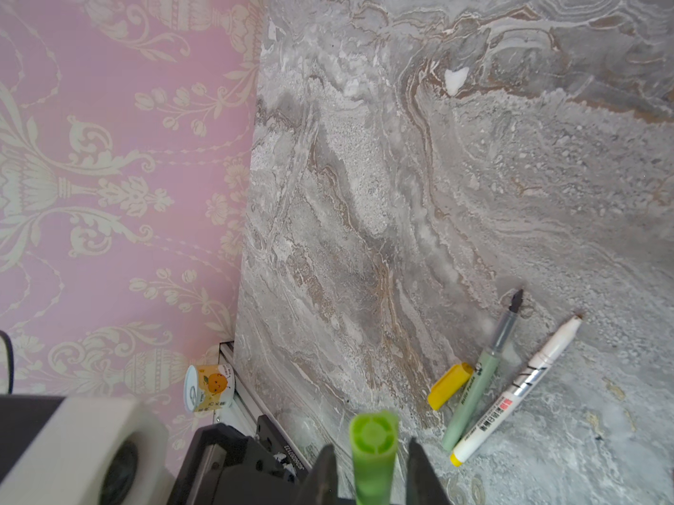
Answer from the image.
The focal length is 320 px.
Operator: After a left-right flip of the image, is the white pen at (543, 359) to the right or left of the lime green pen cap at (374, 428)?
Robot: Left
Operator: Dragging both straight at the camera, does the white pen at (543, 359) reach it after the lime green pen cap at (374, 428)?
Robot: Yes
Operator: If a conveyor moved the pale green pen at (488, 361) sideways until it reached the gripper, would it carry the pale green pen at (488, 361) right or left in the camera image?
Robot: Left
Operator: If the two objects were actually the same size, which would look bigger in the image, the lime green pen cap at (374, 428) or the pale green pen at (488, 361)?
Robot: The lime green pen cap
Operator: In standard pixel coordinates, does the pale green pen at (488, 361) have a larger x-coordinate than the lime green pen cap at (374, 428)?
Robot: Yes
